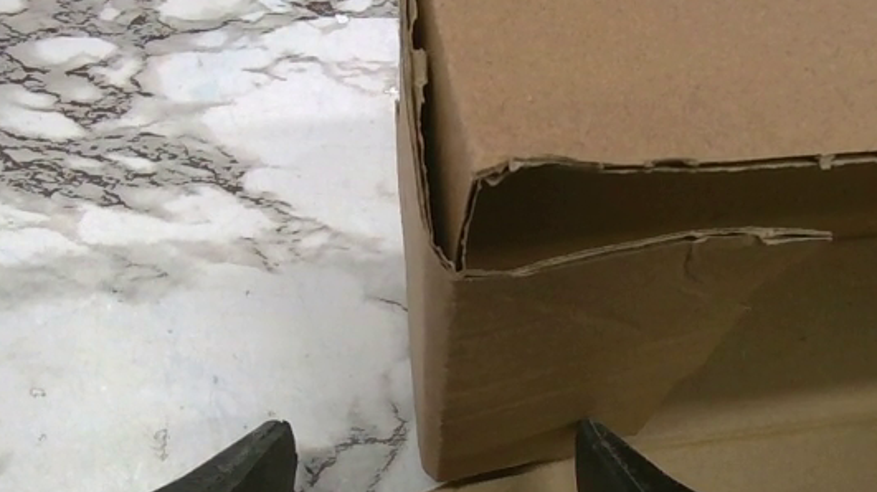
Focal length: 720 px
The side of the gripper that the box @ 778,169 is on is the right.
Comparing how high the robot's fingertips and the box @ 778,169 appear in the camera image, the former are lower.
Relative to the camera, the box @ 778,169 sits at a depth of 8 cm.
